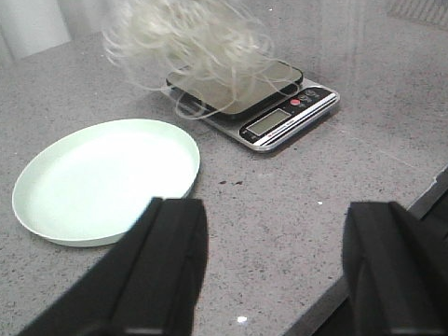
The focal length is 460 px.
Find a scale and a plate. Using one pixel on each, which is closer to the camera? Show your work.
Scale: at (280, 107), depth ~ 54.8 cm
Plate: at (86, 189), depth ~ 47.5 cm
Comparison: 47.5 < 54.8
Answer: plate
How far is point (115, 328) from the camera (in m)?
0.07
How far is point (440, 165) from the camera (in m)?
0.49
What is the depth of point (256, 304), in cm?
36.2
